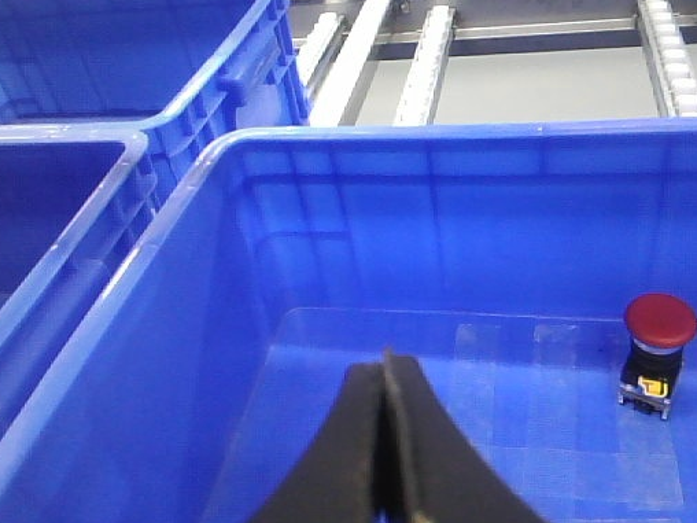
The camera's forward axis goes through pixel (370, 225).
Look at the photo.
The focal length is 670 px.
Prompt: Where does the red button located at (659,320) lie, in inches, relative to the point between the gripper's closed fingertips? Use camera axes x right, y up, z backward.
Response: (6.4, -0.9, -10.8)

